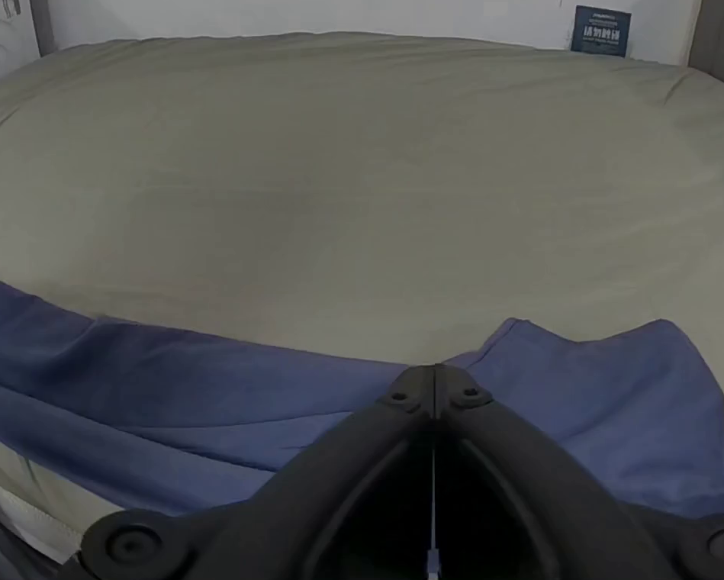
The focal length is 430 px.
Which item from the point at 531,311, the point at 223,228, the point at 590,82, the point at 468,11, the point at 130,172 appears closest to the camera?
the point at 531,311

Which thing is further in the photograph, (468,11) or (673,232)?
(468,11)

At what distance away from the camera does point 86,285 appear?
1.210 ft

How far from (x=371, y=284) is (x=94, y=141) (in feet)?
1.717

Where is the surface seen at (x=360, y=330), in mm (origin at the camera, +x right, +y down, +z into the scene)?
(-2, 31, 332)

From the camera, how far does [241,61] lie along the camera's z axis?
2.685ft

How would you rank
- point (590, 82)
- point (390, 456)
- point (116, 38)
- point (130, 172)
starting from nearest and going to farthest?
point (390, 456), point (130, 172), point (590, 82), point (116, 38)

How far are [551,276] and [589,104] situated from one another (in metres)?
0.436

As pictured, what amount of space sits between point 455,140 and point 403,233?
20.0 centimetres

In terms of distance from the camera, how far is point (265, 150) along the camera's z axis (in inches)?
20.78

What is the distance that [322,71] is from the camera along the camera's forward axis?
0.747 metres

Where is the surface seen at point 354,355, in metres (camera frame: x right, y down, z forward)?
(-0.006, 0.048, 0.317)

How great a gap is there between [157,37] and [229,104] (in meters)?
0.824

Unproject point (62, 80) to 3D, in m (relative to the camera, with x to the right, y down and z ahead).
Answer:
(-0.769, -0.452, 0.838)

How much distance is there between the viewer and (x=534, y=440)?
0.077 m

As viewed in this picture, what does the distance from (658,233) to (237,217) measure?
436mm

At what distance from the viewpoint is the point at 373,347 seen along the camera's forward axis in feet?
1.053

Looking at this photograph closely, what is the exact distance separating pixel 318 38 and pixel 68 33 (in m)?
1.029

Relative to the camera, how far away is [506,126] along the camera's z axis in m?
0.556

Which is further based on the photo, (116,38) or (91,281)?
(116,38)

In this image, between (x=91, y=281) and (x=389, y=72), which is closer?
(x=91, y=281)

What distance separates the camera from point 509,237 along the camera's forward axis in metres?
0.393

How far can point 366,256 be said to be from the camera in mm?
387
